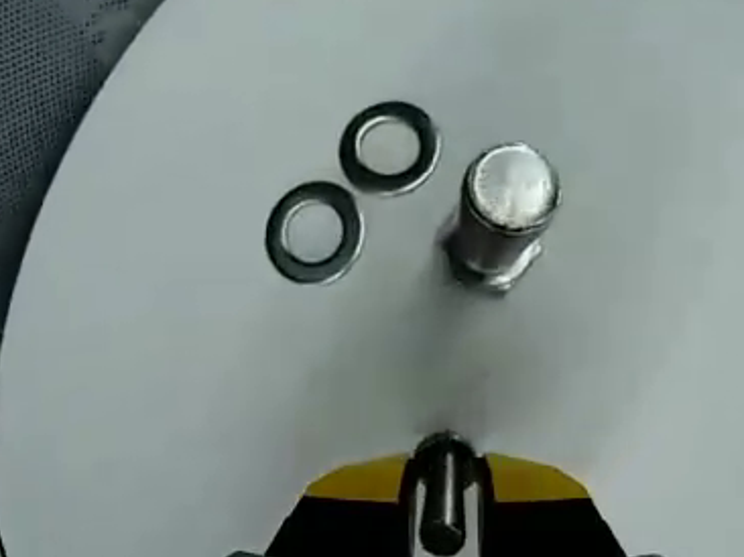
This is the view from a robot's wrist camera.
[request] To pick up the washer at (403,112), how wide is it across?
[reply] Roughly 1.4 in.
